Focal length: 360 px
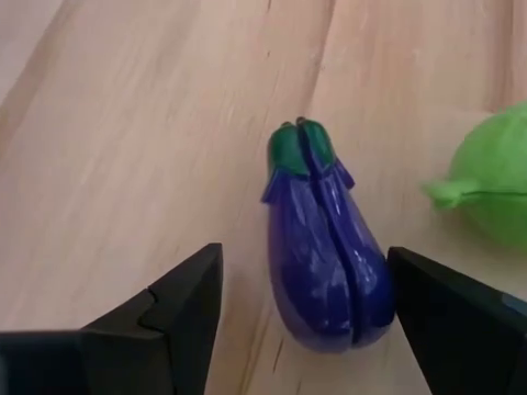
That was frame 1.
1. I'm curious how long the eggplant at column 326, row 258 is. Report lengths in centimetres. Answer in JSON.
{"answer_cm": 7}
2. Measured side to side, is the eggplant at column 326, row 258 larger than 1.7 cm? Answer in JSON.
{"answer": true}
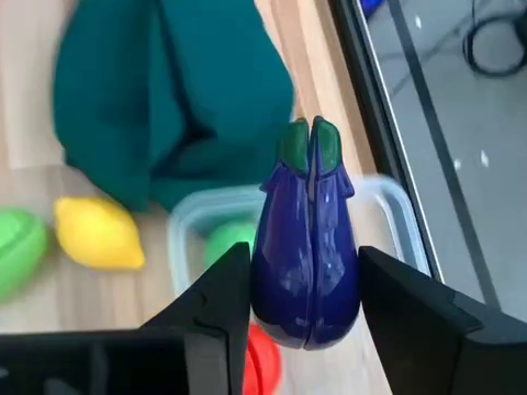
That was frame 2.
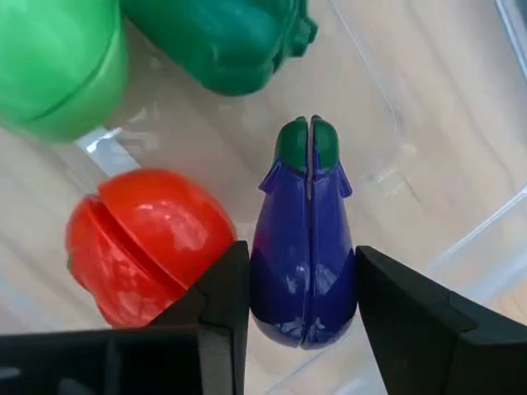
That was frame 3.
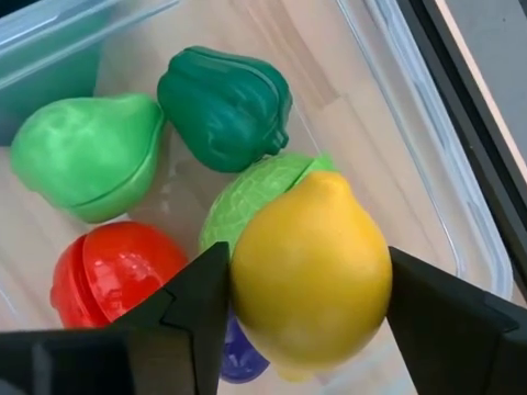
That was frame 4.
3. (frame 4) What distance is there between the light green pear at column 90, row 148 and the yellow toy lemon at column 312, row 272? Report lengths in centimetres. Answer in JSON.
{"answer_cm": 9}
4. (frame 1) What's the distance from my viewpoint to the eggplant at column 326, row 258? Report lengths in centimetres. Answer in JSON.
{"answer_cm": 10}
